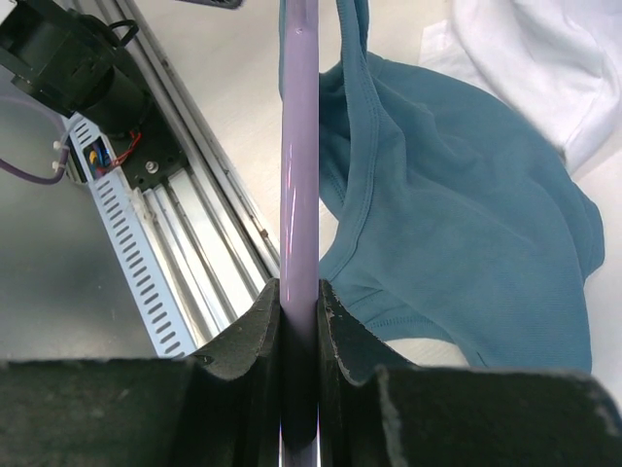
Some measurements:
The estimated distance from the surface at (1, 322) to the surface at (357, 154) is 44.1 cm.
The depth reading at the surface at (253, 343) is 8.7 cm.
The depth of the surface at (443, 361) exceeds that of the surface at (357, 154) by 4.8 cm.
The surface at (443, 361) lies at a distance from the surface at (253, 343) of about 25.7 cm.
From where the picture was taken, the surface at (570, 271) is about 24.9 cm away.
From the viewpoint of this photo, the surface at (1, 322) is 42.2 cm away.
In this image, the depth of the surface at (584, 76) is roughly 29.0 cm.
